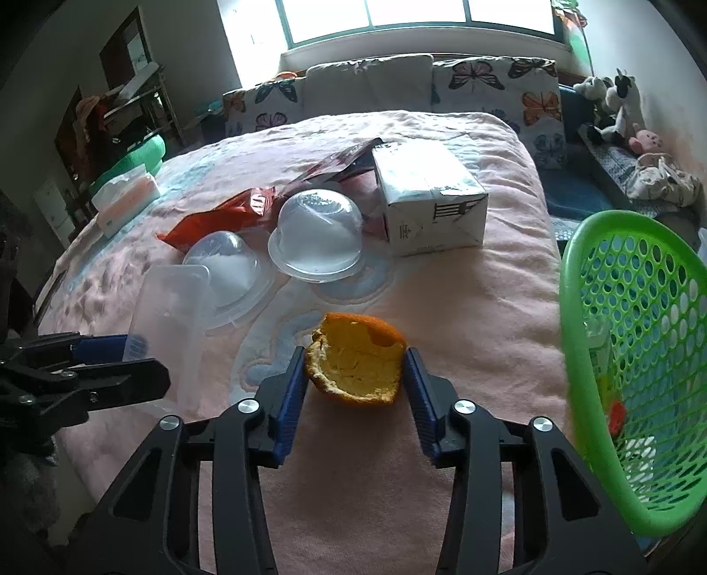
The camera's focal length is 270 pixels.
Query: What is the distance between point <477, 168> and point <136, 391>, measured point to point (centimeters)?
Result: About 32.8 centimeters apart.
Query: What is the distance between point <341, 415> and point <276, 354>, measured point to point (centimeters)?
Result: About 5.4 centimeters apart.
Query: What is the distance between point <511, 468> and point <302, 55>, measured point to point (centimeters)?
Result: About 232.5 centimeters apart.
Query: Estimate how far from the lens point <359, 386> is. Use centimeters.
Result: About 10.8 centimeters from the camera.
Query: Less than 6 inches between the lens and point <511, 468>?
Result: yep
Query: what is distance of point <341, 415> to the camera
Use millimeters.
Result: Close to 117 millimeters.
